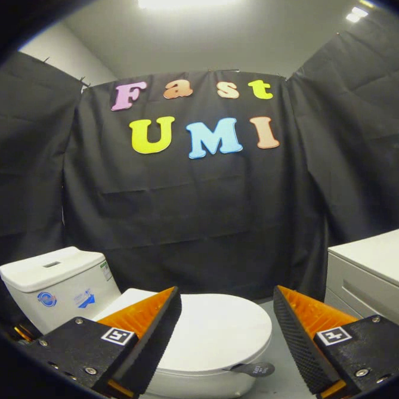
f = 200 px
3D distance between the white cabinet at <382, 287> and the toilet lid at <218, 332> (inches)	13.2
distance camera to the surface at <322, 194> (inches)	40.5
the toilet lid at <218, 332>/the white cabinet at <382, 287> farther from lens	toilet lid
